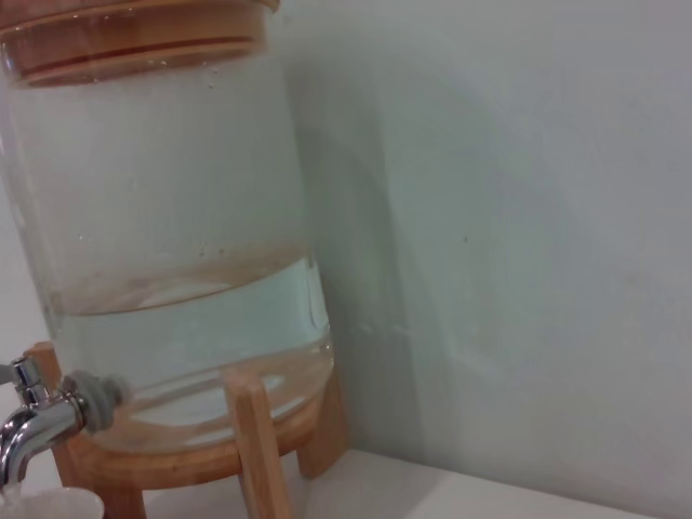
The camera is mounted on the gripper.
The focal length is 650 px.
Tell which is farther away: point (500,356) or the dispenser at (174,271).
=> point (500,356)
How much distance lies between point (135,101) and point (161,403), point to point? Give it in inches. Leave out the unit.
=> 5.8
Work out how far point (465,441) is from the camera's viewpoint. Give it in inches. Leave out the unit.
=> 17.7
Is point (384,102) at a shallower depth than point (52,197)?
=> No.
Which has the larger distance to the camera, point (609,434) or point (135,101)?
=> point (609,434)
What is the depth value of point (161,403)? Give it in inches. Leave out the unit.
=> 12.9
